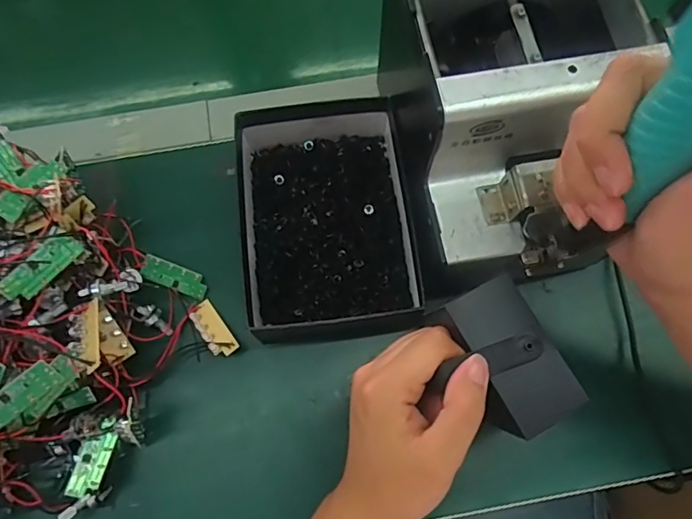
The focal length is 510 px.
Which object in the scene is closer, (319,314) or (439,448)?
(439,448)

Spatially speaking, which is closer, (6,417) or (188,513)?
(6,417)

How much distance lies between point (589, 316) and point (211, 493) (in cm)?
28.8

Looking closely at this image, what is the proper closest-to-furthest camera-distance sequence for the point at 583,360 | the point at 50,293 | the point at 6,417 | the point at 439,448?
the point at 439,448 < the point at 6,417 < the point at 50,293 < the point at 583,360

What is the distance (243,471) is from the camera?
0.34 metres

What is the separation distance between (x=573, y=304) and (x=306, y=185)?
214 mm

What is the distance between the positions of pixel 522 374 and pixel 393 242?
139mm

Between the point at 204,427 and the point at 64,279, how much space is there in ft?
0.44

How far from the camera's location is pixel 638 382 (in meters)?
0.35

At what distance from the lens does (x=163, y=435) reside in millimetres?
344

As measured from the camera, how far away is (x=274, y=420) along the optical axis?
0.35 metres

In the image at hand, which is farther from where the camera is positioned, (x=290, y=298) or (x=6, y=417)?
(x=290, y=298)

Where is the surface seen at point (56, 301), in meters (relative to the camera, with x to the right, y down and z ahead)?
(-0.180, 0.026, 0.316)

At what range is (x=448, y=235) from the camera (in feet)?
0.98

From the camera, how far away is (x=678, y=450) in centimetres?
33.5

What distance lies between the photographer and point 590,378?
36.0 cm

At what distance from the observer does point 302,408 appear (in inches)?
13.64

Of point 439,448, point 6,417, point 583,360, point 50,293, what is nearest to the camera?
point 439,448

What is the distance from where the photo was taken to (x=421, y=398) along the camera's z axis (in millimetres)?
268

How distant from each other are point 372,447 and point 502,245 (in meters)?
0.14

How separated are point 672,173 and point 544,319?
0.20 m

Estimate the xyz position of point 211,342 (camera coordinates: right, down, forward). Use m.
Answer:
(-0.090, 0.056, 0.342)

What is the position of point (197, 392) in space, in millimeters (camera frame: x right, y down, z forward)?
(-103, 92, 352)
